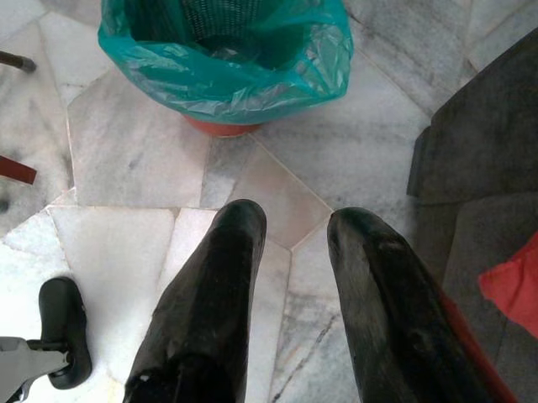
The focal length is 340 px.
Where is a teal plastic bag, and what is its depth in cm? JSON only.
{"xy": [183, 69], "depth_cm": 39.6}
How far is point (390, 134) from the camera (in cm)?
70.2
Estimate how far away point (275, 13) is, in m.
0.488
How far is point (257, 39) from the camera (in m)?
0.589
